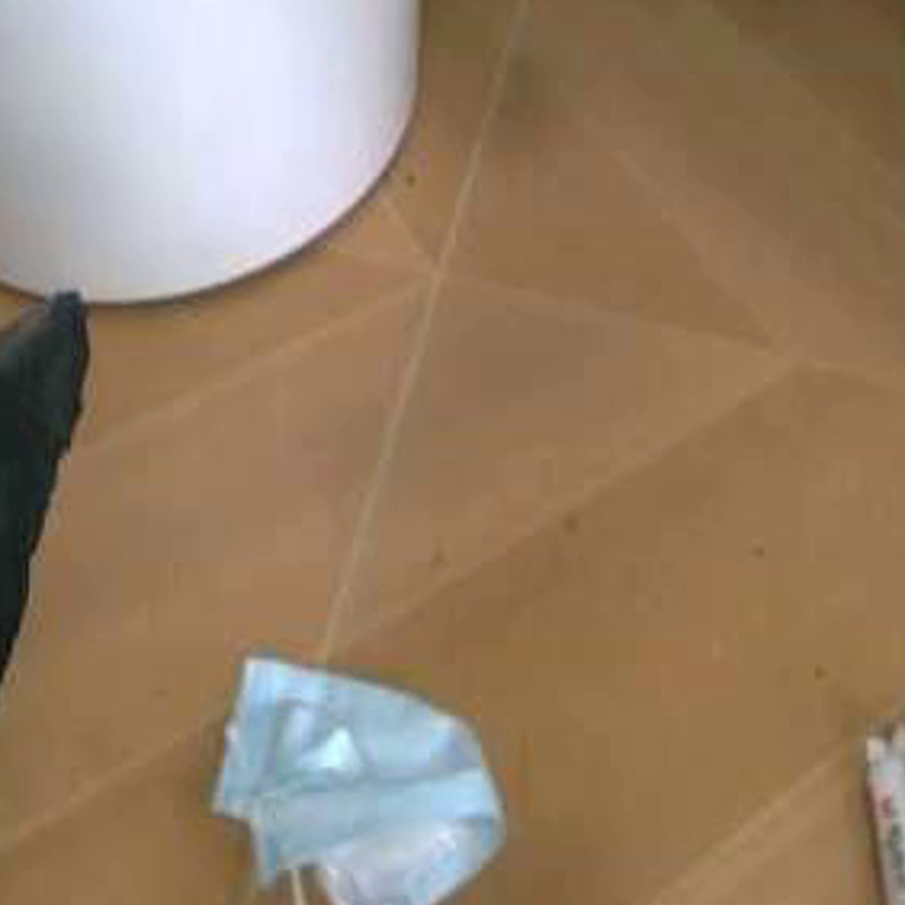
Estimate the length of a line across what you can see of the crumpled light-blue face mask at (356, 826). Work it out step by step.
Real size ≈ 10.8 cm
Endpoints: (225, 728), (449, 895)
Size in the image = √((449 - 225)² + (895 - 728)²) = 279 px
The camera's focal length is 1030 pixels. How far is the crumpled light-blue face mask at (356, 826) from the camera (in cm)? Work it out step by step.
Depth = focal length · real size / size in the image = 1030 · 10.8 / 279 = 39.9 cm
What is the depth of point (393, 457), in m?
0.534
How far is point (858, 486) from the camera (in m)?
0.521
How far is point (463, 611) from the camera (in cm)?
48.3
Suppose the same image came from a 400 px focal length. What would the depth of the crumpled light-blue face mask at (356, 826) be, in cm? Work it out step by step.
Depth = focal length · real size / size in the image = 400 · 10.8 / 279 = 15.5 cm
